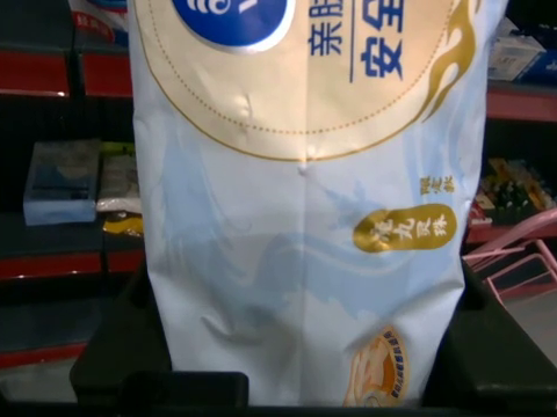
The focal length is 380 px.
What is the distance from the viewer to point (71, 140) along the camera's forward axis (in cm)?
75.4

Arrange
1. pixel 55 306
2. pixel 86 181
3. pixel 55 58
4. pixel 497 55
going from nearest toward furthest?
pixel 55 58 → pixel 497 55 → pixel 86 181 → pixel 55 306

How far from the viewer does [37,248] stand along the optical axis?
654mm

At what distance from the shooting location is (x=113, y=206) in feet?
2.29

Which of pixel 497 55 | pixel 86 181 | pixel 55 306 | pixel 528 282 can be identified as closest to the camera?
pixel 497 55

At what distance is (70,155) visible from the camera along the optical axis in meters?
0.73

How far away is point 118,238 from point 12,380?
1.986 ft

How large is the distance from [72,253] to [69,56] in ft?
1.39

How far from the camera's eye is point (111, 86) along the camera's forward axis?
1.251 feet

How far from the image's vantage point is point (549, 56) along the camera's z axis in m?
0.57

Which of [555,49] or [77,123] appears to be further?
[77,123]

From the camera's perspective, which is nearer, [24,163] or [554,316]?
[24,163]

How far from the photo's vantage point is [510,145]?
1120 mm

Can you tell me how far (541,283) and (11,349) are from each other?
5.365ft

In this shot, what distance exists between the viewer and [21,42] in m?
0.35

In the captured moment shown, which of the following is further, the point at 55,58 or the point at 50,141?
the point at 50,141

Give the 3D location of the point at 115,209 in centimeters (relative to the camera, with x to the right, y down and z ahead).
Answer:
(-31.0, 0.1, 70.1)

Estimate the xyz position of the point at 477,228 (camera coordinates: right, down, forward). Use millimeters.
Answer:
(487, 50, 952)

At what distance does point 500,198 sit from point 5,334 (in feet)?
4.31

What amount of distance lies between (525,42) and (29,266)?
0.87m

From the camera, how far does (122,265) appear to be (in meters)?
0.71

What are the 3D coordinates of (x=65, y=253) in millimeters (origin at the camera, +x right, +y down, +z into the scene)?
(-387, 81, 666)

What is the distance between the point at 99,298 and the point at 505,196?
3.688 ft
